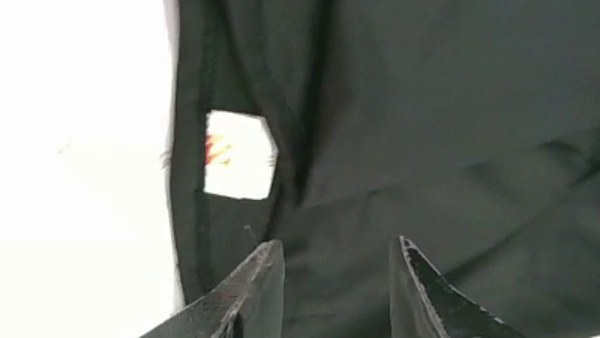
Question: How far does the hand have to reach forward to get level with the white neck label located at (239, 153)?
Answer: 64 mm

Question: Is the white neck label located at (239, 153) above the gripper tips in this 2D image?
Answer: Yes

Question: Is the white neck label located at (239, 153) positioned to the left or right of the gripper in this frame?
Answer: Left

